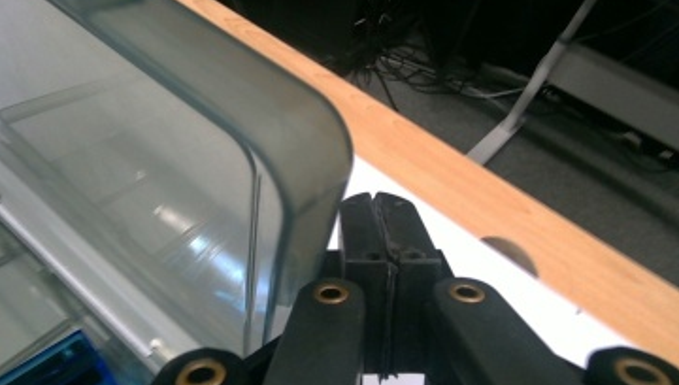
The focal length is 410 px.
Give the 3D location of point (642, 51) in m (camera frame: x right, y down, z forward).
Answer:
(1.048, -0.486, 1.426)

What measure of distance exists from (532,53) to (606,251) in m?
1.676

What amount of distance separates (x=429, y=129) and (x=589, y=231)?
630 mm

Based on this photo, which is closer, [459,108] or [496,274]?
[496,274]

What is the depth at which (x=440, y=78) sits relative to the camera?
5.077 ft

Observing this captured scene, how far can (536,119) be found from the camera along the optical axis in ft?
5.617

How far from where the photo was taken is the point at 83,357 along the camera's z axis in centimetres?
15.6

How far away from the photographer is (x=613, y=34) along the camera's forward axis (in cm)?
141.9

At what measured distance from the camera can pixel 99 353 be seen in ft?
0.558

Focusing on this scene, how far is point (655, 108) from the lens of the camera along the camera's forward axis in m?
1.305

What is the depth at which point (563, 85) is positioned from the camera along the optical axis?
1.416m

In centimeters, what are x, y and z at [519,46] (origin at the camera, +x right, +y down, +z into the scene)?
(77.0, -62.5, 176.4)

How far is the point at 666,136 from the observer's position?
4.381 feet

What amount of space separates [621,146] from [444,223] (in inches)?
72.34

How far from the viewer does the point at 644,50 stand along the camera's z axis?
55.92 inches

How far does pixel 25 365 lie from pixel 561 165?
168.6 centimetres

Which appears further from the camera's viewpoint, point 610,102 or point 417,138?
point 610,102

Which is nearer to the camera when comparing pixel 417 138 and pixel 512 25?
pixel 417 138

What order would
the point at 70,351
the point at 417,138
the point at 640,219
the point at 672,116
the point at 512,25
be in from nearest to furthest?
the point at 70,351
the point at 417,138
the point at 672,116
the point at 640,219
the point at 512,25

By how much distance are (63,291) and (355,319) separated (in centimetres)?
18.2

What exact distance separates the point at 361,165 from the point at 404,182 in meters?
0.048

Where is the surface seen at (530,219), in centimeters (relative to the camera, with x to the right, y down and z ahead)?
(15.1, 2.2, 32.4)

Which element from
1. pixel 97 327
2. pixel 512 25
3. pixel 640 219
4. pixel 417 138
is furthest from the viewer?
pixel 512 25
